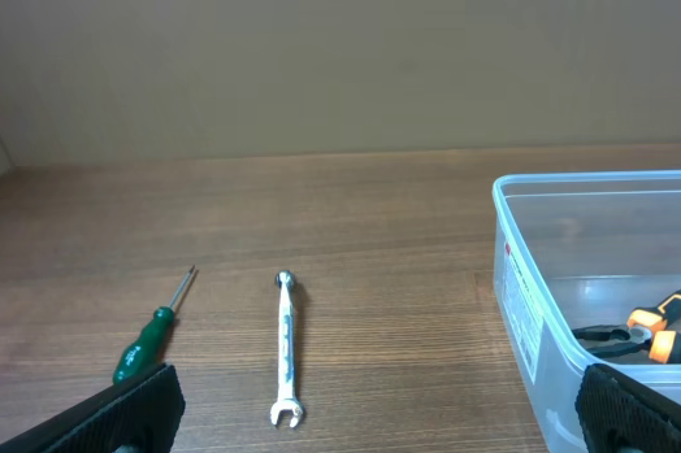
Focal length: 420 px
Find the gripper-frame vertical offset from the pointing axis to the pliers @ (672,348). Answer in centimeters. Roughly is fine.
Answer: 12 centimeters down
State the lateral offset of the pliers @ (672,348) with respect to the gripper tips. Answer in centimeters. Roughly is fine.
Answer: 19 centimeters right
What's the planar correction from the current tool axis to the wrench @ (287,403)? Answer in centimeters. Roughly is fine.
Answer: 6 centimeters left, then 14 centimeters down
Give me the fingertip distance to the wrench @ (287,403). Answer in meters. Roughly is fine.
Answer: 0.20 meters
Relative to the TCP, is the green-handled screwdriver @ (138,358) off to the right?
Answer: Nope
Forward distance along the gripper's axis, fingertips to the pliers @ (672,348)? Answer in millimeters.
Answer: 147 millimeters
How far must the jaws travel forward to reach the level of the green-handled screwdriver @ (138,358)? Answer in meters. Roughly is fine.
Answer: 0.15 meters
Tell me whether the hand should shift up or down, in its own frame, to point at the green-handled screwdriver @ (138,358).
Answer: Down
